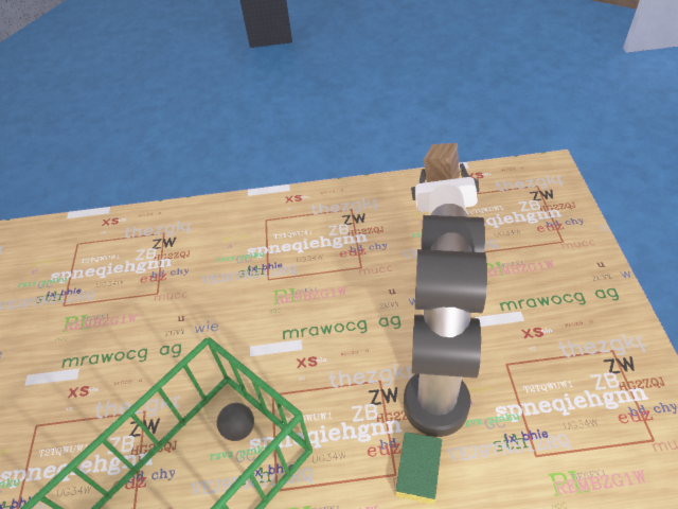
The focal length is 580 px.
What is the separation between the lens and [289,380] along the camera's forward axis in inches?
37.45

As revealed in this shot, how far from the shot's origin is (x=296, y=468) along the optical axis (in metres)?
0.851

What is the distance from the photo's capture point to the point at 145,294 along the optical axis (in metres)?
1.080

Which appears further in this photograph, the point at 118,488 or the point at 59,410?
the point at 59,410

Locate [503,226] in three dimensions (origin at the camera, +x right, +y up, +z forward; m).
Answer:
(0.320, 0.054, 1.123)

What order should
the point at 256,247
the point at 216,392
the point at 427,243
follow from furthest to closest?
the point at 256,247 → the point at 216,392 → the point at 427,243

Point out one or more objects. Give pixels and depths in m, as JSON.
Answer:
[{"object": "sponge", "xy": [418, 468], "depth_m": 0.819}, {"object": "block", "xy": [442, 162], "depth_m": 1.025}, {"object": "ball", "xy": [235, 421], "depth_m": 0.856}]

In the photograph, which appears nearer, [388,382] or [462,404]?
[462,404]

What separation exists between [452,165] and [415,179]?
17.9 centimetres

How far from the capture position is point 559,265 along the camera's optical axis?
105.7 centimetres

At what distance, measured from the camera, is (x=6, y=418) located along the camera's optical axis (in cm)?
94.3

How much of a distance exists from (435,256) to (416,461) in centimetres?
31.5

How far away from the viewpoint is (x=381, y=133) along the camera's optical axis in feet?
8.972

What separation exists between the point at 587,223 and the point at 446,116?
69.76 inches

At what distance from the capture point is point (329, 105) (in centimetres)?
289.1

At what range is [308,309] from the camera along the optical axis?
3.396 ft

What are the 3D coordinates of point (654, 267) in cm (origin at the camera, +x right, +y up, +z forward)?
(117.5, -4.9, 215.7)

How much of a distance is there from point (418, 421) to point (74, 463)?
1.554 feet
